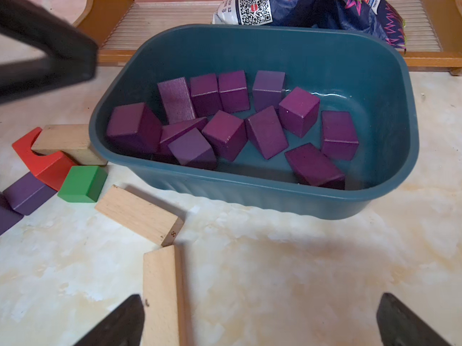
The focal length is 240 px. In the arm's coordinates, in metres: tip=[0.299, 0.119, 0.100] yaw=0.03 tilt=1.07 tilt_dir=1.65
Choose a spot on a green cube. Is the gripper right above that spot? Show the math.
Green cube: at (83, 183)
Where the gripper would land: (269, 325)
Gap right in the image ≈ -0.170 m
Gap up in the image ≈ 0.103 m
Image right, in the arm's axes = (cos(yaw), sin(yaw)) = (cos(0.03), sin(0.03)) = (1.000, 0.030)
Image up, in the arm's axes = (-sin(yaw), cos(yaw)) = (-0.030, 1.000)
Move = gap right * image right + gap up * image up = -0.170 * (1.000, 0.030) + 0.103 * (-0.030, 1.000) = (-0.173, 0.098) m
Target = tip + move = (0.299, 0.119) + (-0.173, 0.098) = (0.126, 0.217) m
Distance to move = sqrt((-0.173)^2 + 0.098^2) = 0.199 m
Lined up (within 0.02 m)? 0.199 >= 0.02, so no
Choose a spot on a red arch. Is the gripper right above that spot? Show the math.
Red arch: at (42, 165)
Where the gripper would land: (269, 325)
Gap right in the image ≈ -0.207 m
Gap up in the image ≈ 0.114 m
Image right, in the arm's axes = (cos(yaw), sin(yaw)) = (cos(0.03), sin(0.03)) = (1.000, 0.030)
Image up, in the arm's axes = (-sin(yaw), cos(yaw)) = (-0.030, 1.000)
Move = gap right * image right + gap up * image up = -0.207 * (1.000, 0.030) + 0.114 * (-0.030, 1.000) = (-0.210, 0.108) m
Target = tip + move = (0.299, 0.119) + (-0.210, 0.108) = (0.089, 0.227) m
Distance to move = sqrt((-0.210)^2 + 0.108^2) = 0.236 m
Lined up (within 0.02 m)? 0.236 >= 0.02, so no
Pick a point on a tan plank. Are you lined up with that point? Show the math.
Tan plank: at (165, 310)
Where the gripper would land: (269, 325)
Gap right in the image ≈ -0.071 m
Gap up in the image ≈ 0.006 m
Image right, in the arm's axes = (cos(yaw), sin(yaw)) = (cos(0.03), sin(0.03)) = (1.000, 0.030)
Image up, in the arm's axes = (-sin(yaw), cos(yaw)) = (-0.030, 1.000)
Move = gap right * image right + gap up * image up = -0.071 * (1.000, 0.030) + 0.006 * (-0.030, 1.000) = (-0.071, 0.004) m
Target = tip + move = (0.299, 0.119) + (-0.071, 0.004) = (0.228, 0.123) m
Distance to move = sqrt((-0.071)^2 + 0.004^2) = 0.071 m
Lined up (within 0.02 m)? 0.071 >= 0.02, so no
